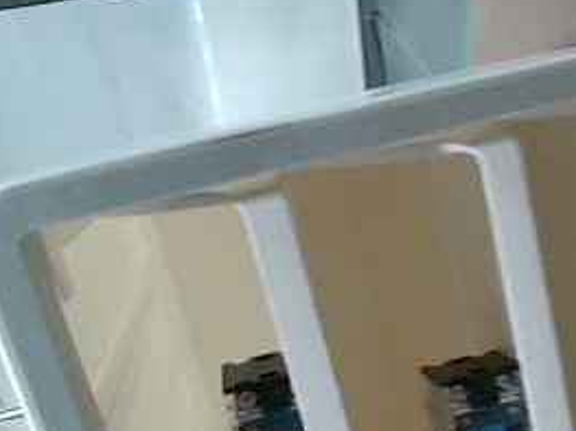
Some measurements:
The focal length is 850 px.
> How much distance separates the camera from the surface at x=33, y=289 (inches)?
That's 8.7 inches.
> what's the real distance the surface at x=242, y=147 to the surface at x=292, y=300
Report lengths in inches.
Looks like 1.7 inches.
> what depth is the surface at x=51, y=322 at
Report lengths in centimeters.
That's 22.4 centimeters.
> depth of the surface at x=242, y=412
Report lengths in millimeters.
Estimated at 285 millimeters.
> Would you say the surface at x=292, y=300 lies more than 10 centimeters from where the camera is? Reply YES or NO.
YES
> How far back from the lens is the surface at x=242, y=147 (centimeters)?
Maybe 22.2 centimeters.
